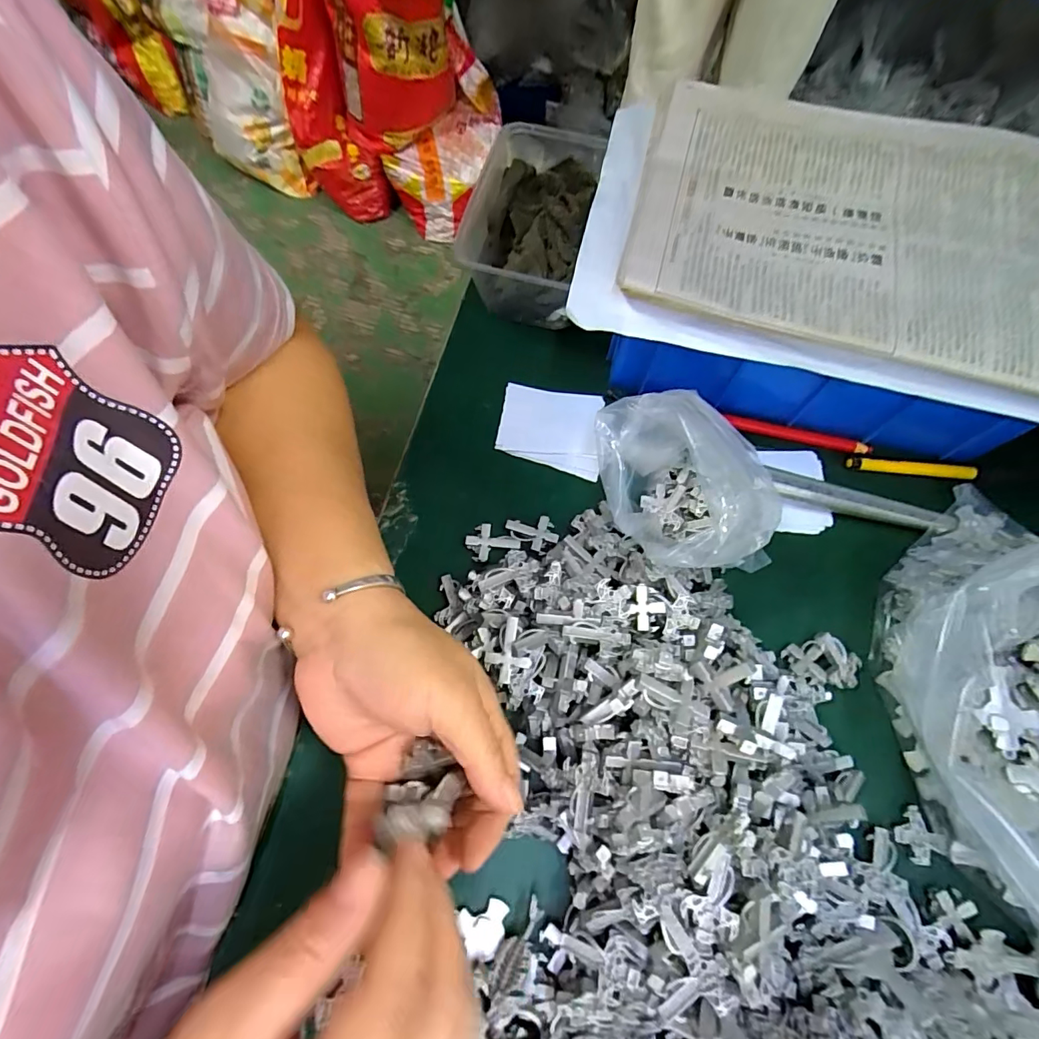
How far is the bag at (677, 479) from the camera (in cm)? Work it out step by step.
Edge pixels: (599, 478), (772, 479)
Real size parallel to the image plane: about 10.0 cm
Size in pixels = sqrt((772 - 599)^2 + (479 - 478)^2) = 173 px
Focal length: about 500 px
Depth = focal length * real size / size in pixels = 500 * 10.0 / 173 = 28.9 cm
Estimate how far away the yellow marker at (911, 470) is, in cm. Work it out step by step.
Edge pixels: (844, 462), (977, 474)
Real size parallel to the image plane: about 9.5 cm
Size in pixels = sqrt((977 - 844)^2 + (474 - 462)^2) = 134 px
Depth = focal length * real size / size in pixels = 500 * 9.5 / 134 = 35.4 cm
